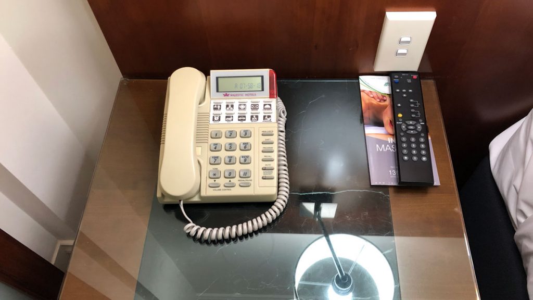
Q: the glass table top at 288,246 vs the black remote control at 411,130, which is bigger irl
A: The glass table top is bigger in reality.
Q: Tell me the width of the black remote control at 411,130 in the real world.
A: Somewhere near 5.0 cm.
Q: Checking: how far is the glass table top at 288,246 from my camera right now?
A: 77.5 cm, roughly.
Q: How much jaw opening does the white light switch plate at 398,30 require?
A: roughly 7.6 cm
Q: What's the camera depth reading for the white light switch plate at 398,30?
A: Maybe 82.9 cm.
Q: Please estimate the real-world length of the white light switch plate at 398,30, taking its longest visible dimension.
A: Best guess, 11.4 cm.
